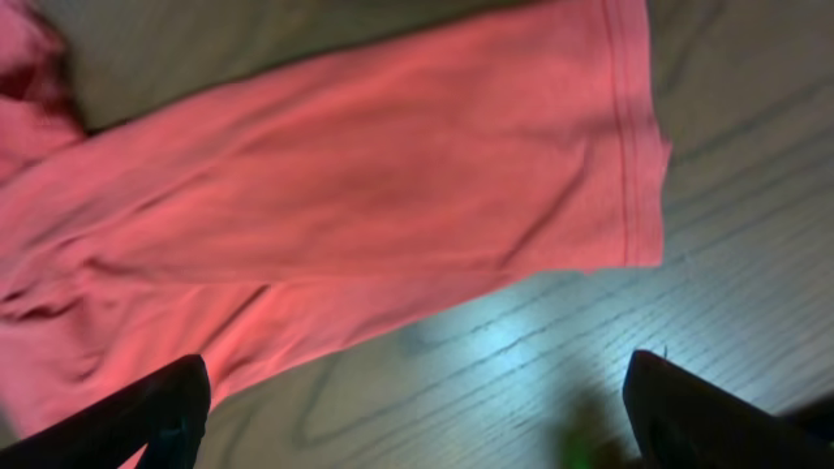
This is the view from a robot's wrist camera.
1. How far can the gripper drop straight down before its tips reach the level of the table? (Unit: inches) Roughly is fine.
about 7 inches
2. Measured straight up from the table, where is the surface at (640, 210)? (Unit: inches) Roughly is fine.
about 0 inches
